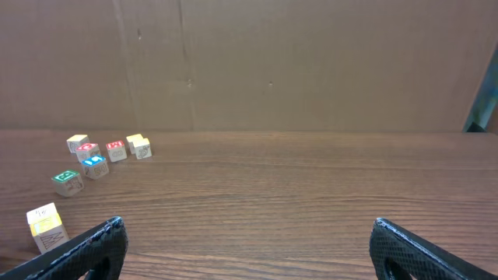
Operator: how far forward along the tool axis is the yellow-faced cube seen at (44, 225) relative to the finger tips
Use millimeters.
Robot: 162 millimeters.
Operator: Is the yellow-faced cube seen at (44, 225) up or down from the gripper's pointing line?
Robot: Down.
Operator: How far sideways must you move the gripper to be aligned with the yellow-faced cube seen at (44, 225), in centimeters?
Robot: Left: 25.0 centimeters.
